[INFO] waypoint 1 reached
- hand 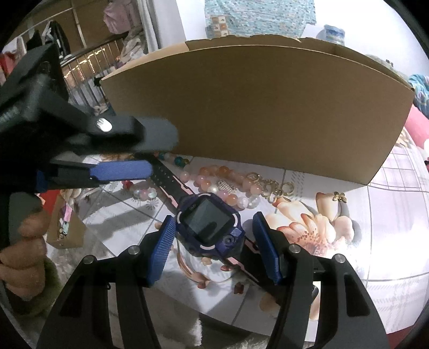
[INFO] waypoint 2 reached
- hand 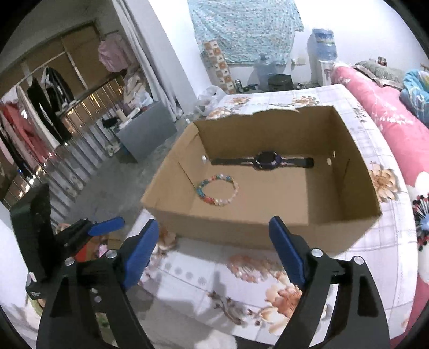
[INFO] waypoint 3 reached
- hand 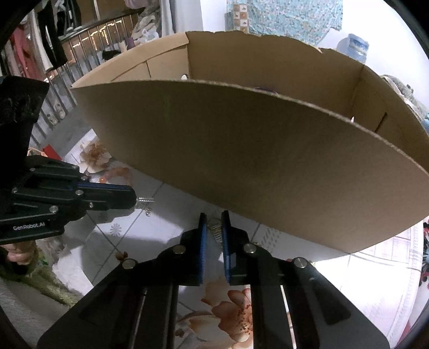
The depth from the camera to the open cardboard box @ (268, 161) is 64 mm.
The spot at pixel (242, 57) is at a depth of 204 mm.
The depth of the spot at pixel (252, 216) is 124 mm.
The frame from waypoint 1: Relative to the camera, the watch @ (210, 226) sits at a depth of 114 mm.
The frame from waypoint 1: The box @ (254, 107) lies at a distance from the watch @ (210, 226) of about 90 mm.
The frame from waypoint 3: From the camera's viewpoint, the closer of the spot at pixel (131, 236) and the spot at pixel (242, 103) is the spot at pixel (242, 103).
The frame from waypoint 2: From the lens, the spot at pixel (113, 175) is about 1637 mm away.
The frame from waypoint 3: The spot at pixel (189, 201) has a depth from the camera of 146 mm.
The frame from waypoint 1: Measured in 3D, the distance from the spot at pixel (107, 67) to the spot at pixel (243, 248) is 2875 mm.
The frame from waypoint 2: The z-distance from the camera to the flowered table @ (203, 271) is 233 mm.
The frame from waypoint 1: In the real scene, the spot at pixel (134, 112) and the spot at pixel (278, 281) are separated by 187 mm, point to point.
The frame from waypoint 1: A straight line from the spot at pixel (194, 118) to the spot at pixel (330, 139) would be 114 mm long.
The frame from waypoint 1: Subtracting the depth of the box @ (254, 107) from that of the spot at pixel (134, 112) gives 45 mm.
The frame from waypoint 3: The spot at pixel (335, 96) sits 175 mm from the camera.
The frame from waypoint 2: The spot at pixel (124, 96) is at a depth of 1703 mm.
